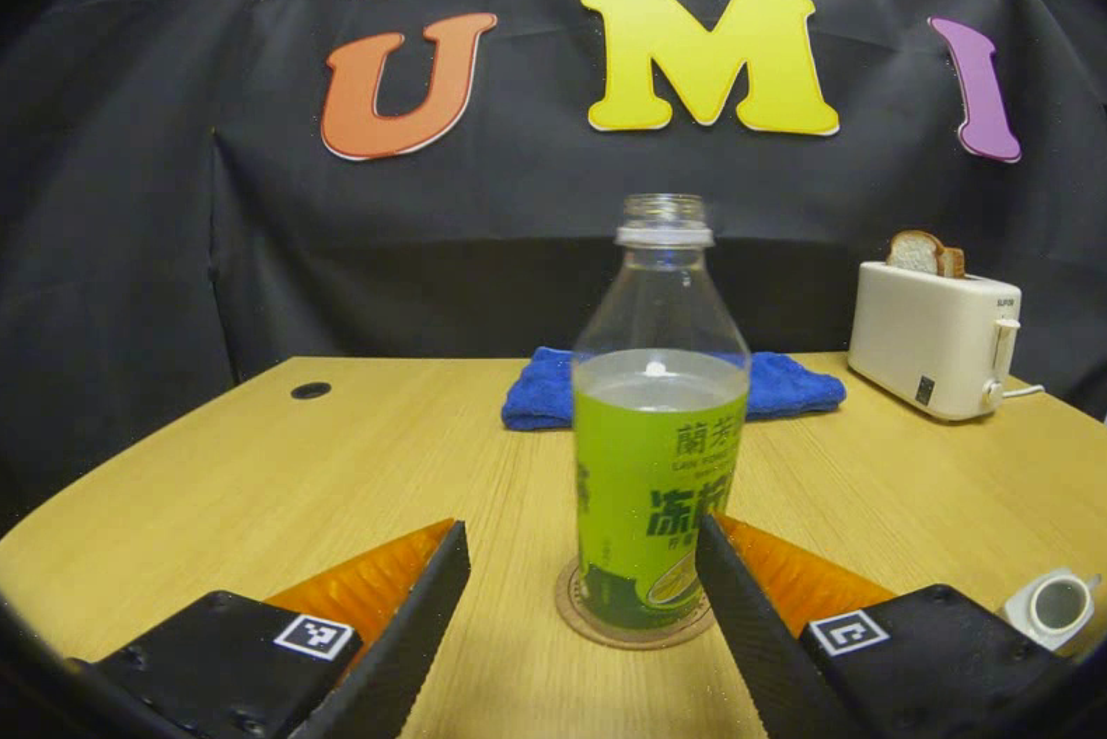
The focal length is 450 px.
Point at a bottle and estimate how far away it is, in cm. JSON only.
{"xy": [663, 361], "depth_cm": 12.3}
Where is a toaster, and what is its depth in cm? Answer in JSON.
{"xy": [936, 326], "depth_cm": 31.6}
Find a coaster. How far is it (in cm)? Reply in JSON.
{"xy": [618, 637], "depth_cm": 15.2}
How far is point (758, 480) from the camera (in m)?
0.274
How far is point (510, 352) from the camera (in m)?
0.564
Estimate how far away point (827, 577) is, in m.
0.090
